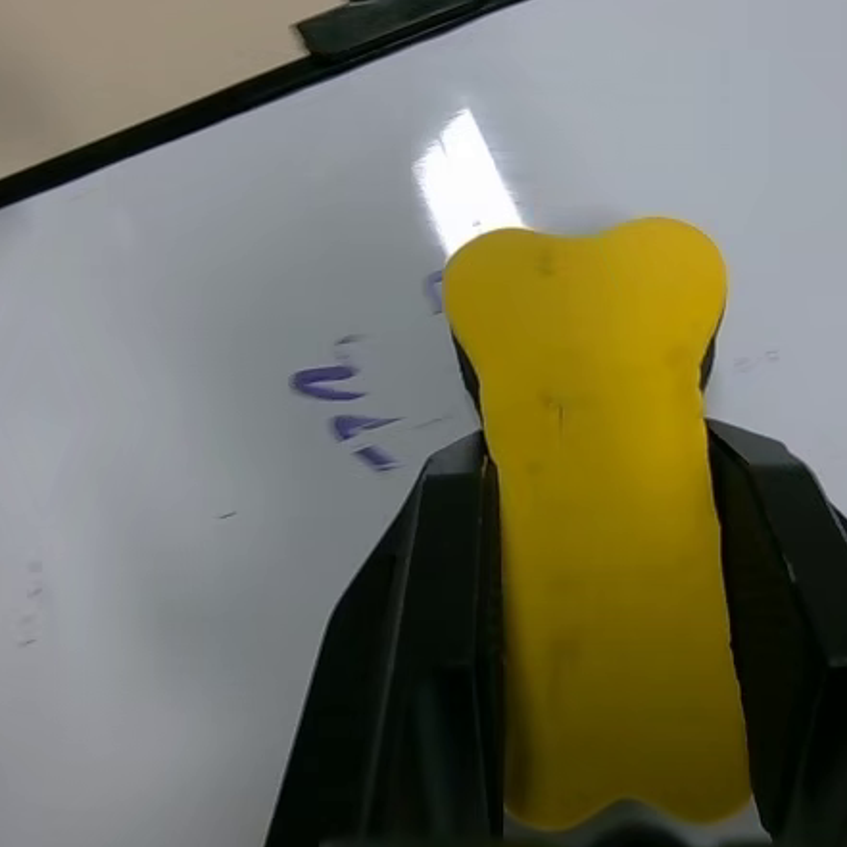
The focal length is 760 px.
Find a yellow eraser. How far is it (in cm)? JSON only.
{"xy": [602, 504], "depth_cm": 8.3}
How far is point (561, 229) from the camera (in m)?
0.118
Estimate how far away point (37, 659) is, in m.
0.104
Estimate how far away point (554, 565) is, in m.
0.081
